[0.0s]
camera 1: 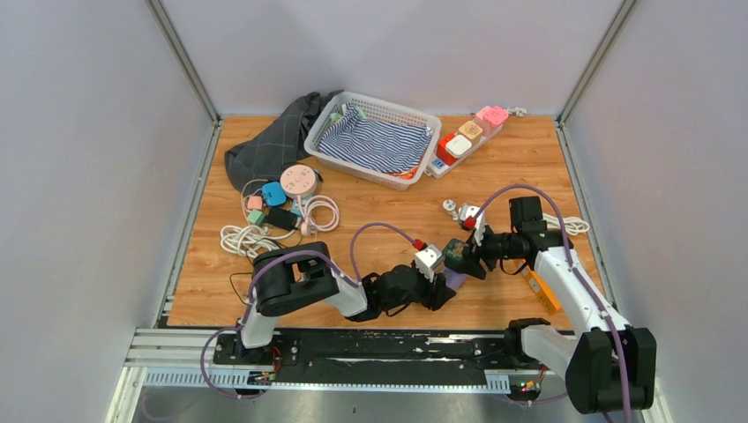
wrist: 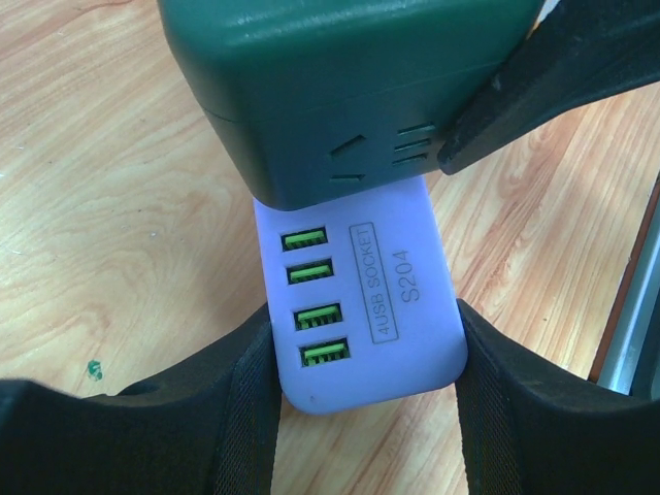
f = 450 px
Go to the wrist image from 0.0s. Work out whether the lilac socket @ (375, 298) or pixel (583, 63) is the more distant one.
The lilac socket @ (375, 298).
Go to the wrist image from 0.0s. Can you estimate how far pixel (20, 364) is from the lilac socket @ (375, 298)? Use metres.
The distance is about 0.103 metres.
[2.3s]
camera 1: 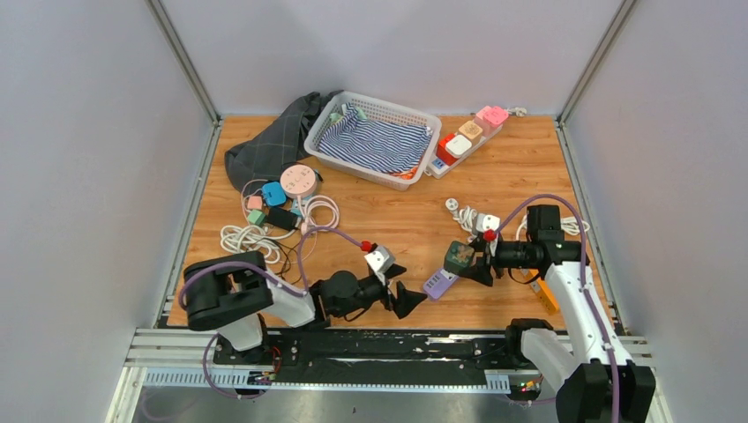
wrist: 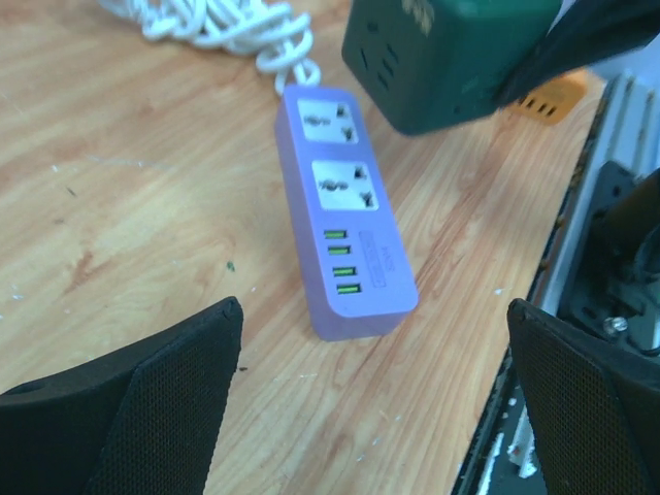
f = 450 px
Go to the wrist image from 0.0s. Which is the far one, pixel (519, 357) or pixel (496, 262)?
Pixel (496, 262) sits farther back.
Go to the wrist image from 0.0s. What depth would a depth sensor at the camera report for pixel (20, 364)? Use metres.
0.134 metres or so.
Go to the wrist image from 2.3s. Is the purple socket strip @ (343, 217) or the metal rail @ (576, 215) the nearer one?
The purple socket strip, I think.
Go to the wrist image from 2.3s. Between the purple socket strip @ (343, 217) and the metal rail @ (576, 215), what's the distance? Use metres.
Best guess: 0.215 metres.
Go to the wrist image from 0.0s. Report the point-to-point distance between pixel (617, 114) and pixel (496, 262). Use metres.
About 0.146 metres apart.
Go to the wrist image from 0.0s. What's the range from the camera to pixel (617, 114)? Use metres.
Maybe 0.251 metres.
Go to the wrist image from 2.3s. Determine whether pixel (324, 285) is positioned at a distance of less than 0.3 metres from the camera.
yes
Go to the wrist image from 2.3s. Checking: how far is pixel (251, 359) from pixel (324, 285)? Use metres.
0.050 metres or so.
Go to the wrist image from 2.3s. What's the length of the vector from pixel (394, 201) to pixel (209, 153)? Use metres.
About 0.119 metres apart.
